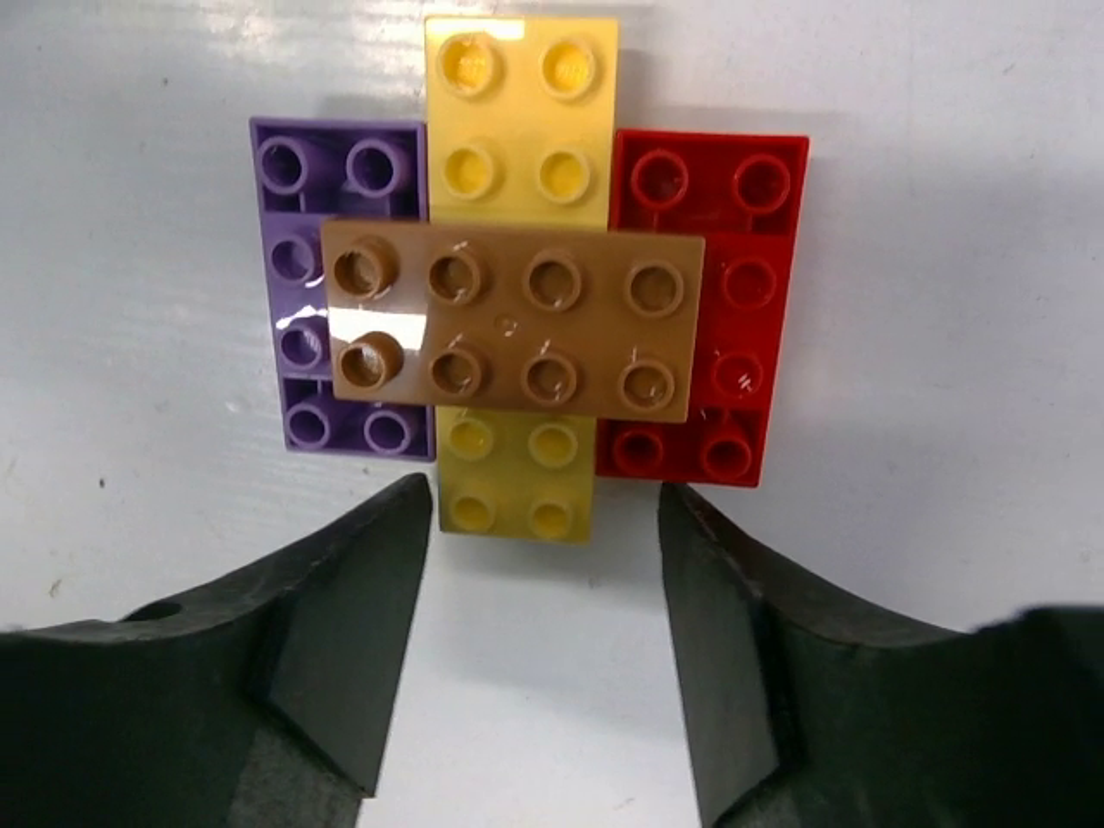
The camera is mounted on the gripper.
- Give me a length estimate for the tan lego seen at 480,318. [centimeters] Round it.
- 6 cm
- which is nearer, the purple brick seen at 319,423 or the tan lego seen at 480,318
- the tan lego
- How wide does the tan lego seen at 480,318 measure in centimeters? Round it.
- 3 cm
